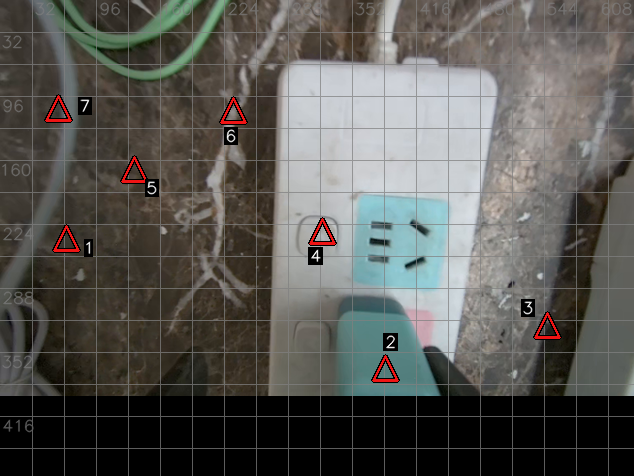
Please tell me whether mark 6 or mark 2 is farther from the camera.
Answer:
Mark 6
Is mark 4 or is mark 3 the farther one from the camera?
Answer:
Mark 3
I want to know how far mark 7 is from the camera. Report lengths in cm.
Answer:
Roughly 13.9 cm
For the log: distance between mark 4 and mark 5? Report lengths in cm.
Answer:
Roughly 10.4 cm
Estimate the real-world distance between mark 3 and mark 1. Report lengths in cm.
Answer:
Roughly 25.5 cm
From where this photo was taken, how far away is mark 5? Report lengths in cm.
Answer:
Roughly 14.2 cm
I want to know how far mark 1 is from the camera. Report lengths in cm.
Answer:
Roughly 15.0 cm
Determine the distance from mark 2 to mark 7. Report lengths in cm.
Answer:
Roughly 18.3 cm
